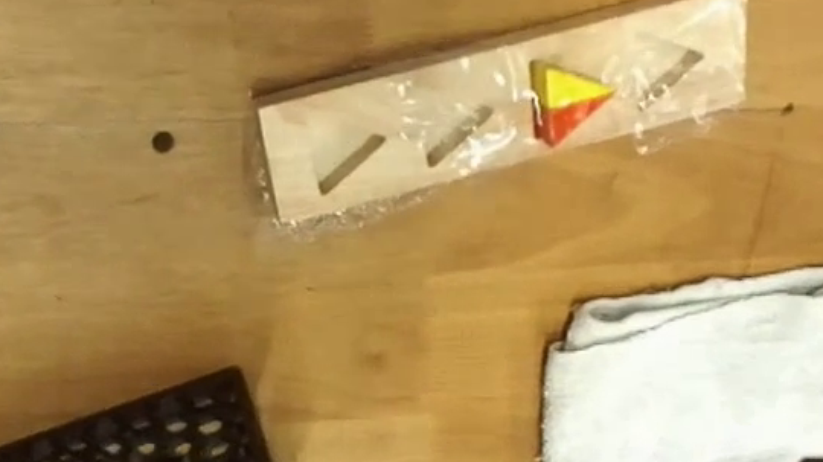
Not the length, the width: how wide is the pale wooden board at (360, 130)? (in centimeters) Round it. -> 6 cm
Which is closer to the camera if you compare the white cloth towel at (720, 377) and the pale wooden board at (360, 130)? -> The pale wooden board
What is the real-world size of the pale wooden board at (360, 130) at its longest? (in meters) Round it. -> 0.22 m
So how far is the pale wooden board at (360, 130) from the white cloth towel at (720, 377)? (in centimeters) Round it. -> 25 cm
